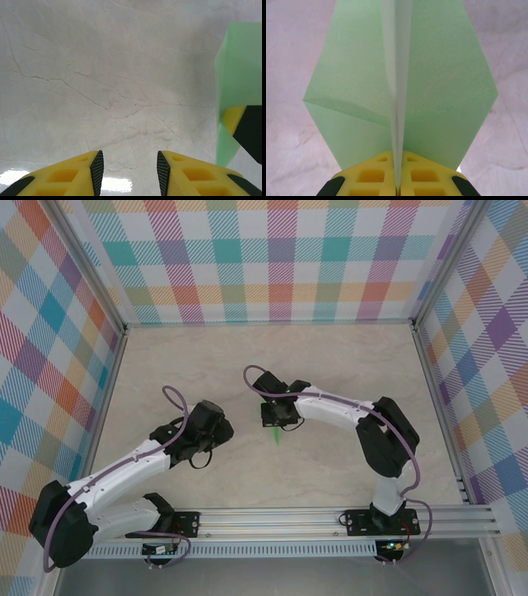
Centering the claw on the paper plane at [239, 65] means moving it 14.2 centimetres right and 2.1 centimetres up.
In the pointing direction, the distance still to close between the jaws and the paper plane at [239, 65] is 13.3 centimetres.
